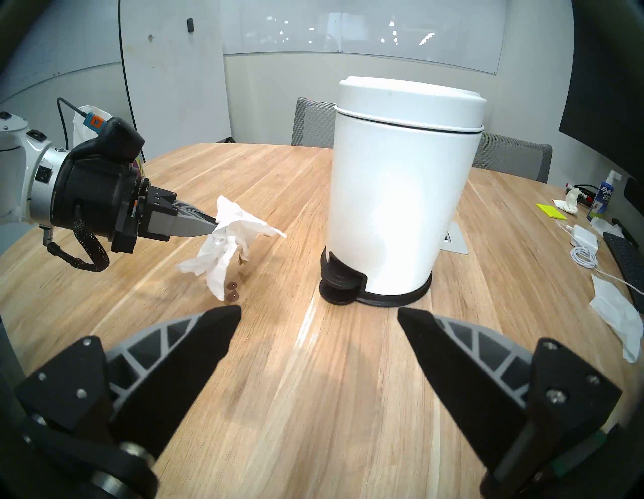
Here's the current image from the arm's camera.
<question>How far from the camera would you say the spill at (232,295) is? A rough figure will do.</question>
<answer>about 14 inches</answer>
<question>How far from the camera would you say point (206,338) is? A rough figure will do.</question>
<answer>about 3 inches</answer>
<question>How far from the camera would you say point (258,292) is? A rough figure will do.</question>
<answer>about 14 inches</answer>
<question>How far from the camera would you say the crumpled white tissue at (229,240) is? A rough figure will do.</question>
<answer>about 11 inches</answer>
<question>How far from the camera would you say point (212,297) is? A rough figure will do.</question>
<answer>about 13 inches</answer>
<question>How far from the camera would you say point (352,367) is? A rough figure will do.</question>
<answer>about 10 inches</answer>
